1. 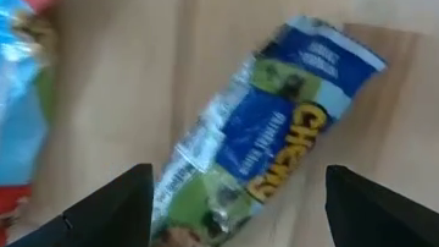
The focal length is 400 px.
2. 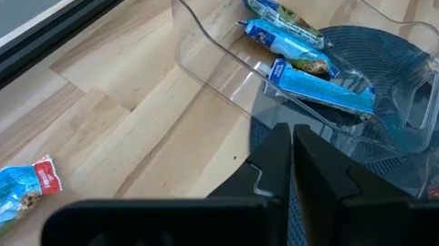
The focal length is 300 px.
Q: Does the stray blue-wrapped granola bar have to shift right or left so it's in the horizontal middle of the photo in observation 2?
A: right
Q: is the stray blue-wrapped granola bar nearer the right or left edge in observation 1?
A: right
